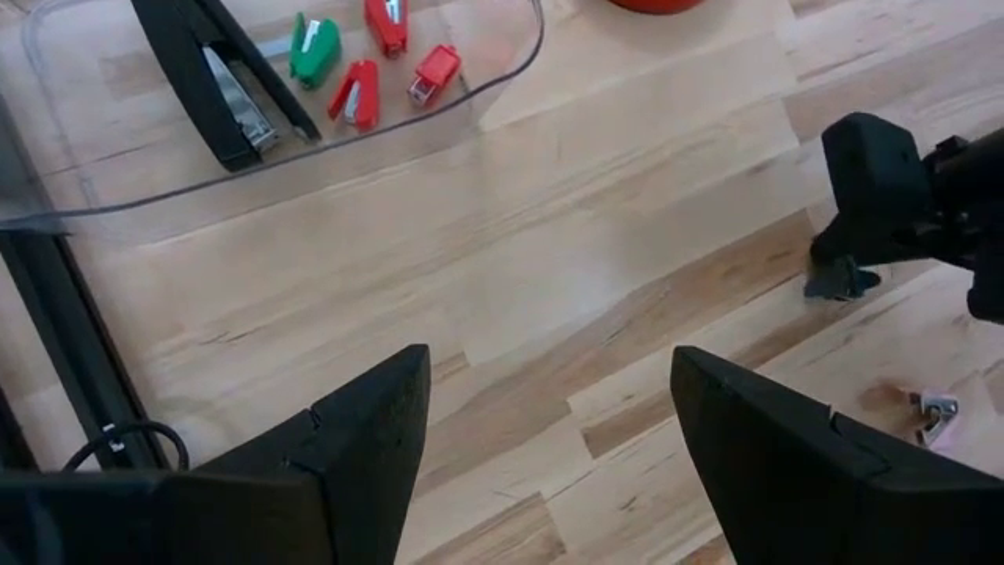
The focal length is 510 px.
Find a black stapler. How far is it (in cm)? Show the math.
Location: (196, 38)
Opposite edges: (180, 99), (255, 49)
Size in the image = sqrt((255 - 180)^2 + (99 - 49)^2) = 90 px
Physical size: about 4.8 cm
Distance from the camera = focal length * physical size / size in the image = 510 * 4.8 / 90 = 27.2 cm
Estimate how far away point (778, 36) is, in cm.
38.7
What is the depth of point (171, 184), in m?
0.290
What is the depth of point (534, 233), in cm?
33.4
